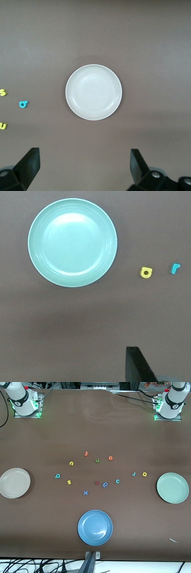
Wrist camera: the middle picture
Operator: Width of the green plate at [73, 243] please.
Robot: Roughly 197 millimetres.
